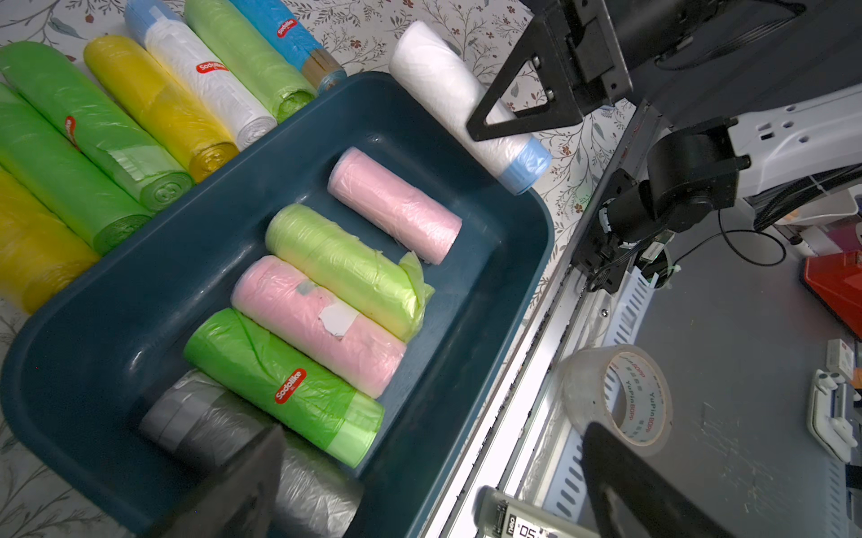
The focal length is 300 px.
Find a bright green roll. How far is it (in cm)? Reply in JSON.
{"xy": [231, 348], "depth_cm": 20.9}
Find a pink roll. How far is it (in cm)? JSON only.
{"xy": [369, 189], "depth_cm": 28.5}
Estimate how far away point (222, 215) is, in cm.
23.6
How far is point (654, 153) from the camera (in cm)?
33.7
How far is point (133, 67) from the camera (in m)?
0.26
